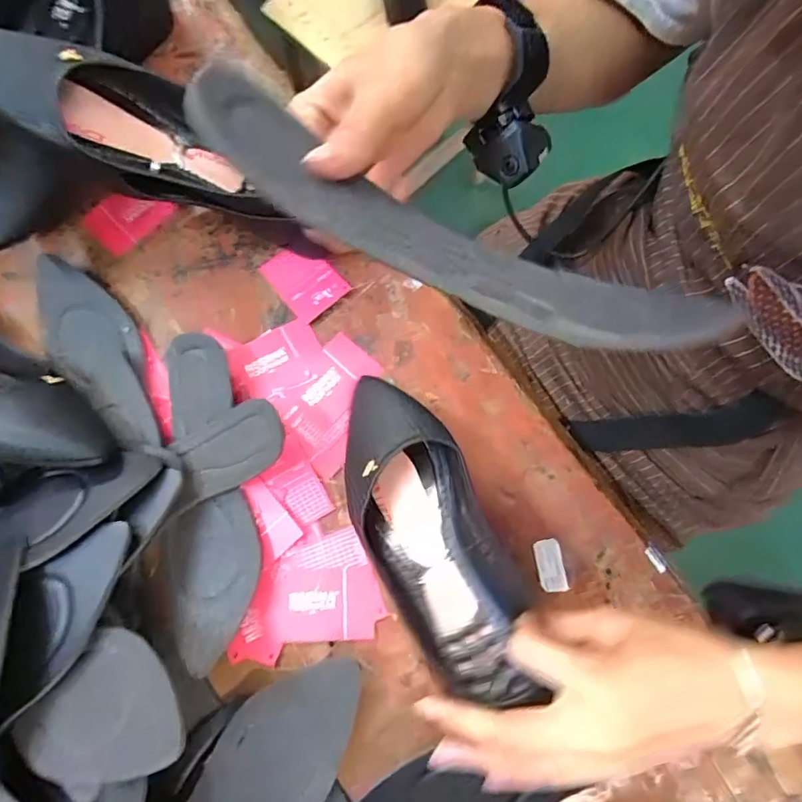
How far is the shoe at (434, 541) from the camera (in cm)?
36.4
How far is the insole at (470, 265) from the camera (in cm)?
21.3
